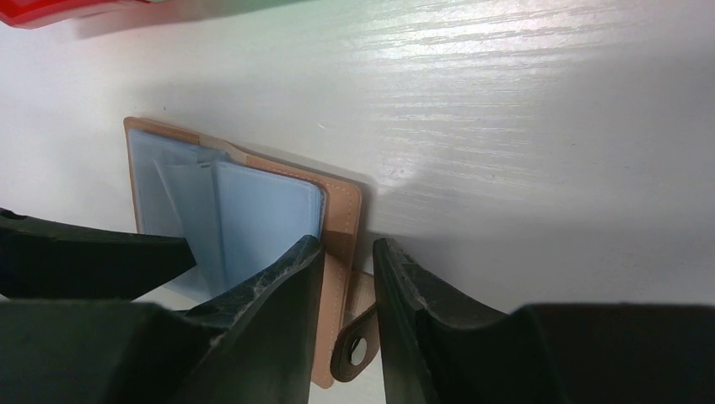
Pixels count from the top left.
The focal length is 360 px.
Which has more distance from the camera: pixel (668, 284) or pixel (60, 99)?
Pixel (60, 99) is the farther one.
I want to know how far pixel (539, 161) is from the camera.
I'd say 11.5 centimetres.
How far does the camera sit from pixel (239, 57)?
The depth is 16.5 centimetres.
Pixel (642, 255) — depth?
10.8 centimetres or so.
